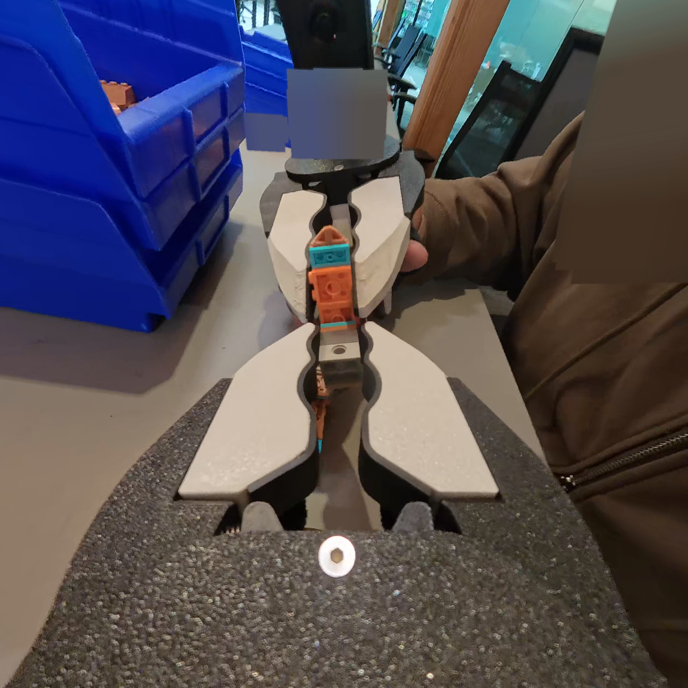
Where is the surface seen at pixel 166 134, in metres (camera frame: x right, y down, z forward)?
(-0.086, -0.101, 0.149)

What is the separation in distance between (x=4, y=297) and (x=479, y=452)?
27.4cm

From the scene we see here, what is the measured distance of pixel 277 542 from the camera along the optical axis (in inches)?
2.00

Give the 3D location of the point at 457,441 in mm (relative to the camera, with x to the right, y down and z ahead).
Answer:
(27, 24, 74)

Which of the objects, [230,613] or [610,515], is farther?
[610,515]

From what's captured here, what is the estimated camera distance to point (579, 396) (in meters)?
0.23

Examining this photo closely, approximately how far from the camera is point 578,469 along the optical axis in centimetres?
21.9

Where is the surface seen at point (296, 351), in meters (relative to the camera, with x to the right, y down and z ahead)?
(-0.017, 0.003, 0.107)

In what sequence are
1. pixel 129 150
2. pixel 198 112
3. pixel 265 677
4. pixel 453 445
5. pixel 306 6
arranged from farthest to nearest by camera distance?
pixel 198 112 → pixel 306 6 → pixel 129 150 → pixel 453 445 → pixel 265 677

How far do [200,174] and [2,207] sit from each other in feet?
0.33

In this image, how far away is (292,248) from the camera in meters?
0.14

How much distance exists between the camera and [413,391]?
0.292 ft

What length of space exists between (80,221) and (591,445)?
0.33m

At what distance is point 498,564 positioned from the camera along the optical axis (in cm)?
4.8

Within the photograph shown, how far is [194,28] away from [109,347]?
0.25 m

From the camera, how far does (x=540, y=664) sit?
0.04m

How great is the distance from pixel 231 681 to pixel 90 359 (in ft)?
0.70

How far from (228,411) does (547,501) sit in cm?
7.6

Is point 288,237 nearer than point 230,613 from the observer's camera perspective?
No

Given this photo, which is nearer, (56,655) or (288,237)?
(56,655)

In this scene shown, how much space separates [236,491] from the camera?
6.2cm

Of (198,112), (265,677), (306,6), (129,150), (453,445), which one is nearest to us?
(265,677)

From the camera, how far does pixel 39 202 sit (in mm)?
134
